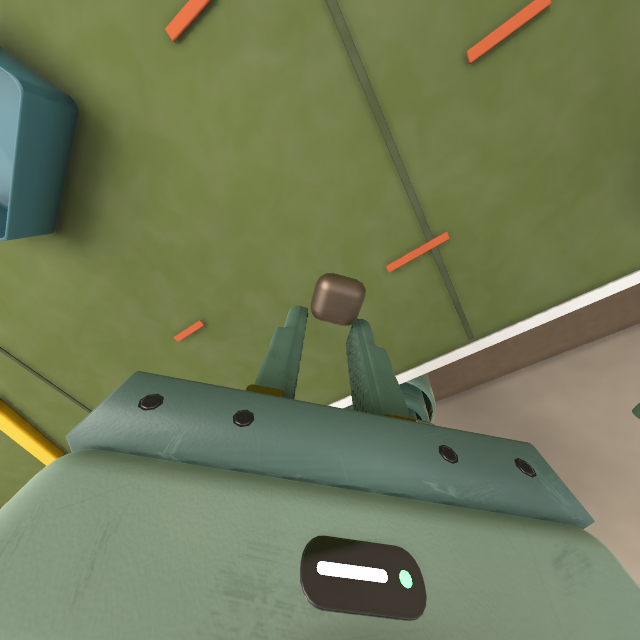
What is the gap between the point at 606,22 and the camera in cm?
21.2

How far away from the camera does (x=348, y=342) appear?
0.490 ft

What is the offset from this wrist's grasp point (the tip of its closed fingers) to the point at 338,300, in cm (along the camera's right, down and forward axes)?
(0.5, -1.4, -2.6)

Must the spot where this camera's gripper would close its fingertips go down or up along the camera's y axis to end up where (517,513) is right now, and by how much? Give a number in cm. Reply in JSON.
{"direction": "down", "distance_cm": 3.8}

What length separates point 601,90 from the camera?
232 mm

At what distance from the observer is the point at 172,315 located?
35.8 centimetres

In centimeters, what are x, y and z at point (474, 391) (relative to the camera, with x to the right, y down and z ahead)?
(84.2, 39.0, 133.2)

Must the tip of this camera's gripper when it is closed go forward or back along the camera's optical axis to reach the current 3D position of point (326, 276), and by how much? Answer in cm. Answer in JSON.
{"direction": "back", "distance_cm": 2.6}

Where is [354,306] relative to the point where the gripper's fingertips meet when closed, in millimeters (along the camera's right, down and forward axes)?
(13, -11, -24)

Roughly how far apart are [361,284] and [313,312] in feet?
0.098

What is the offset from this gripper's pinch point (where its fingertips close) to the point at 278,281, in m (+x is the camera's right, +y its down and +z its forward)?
(-0.061, -0.056, 0.177)

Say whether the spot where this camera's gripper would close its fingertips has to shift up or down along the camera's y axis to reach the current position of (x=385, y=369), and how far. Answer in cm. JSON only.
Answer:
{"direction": "down", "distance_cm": 1.8}

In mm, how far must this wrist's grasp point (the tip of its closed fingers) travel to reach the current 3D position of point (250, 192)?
215

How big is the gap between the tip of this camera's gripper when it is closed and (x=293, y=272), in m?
0.187

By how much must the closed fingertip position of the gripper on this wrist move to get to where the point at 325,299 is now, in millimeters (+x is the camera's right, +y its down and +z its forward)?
(-2, -15, -25)

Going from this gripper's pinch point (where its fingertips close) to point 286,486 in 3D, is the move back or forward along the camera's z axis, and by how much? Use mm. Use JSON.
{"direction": "back", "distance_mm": 107}

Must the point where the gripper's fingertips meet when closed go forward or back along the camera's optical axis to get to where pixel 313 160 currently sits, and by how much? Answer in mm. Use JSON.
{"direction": "forward", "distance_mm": 112}

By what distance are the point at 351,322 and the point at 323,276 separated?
30 mm

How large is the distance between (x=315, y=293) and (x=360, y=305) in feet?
0.082

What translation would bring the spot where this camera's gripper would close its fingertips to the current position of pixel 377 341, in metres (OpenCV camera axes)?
(0.082, 0.028, 0.216)
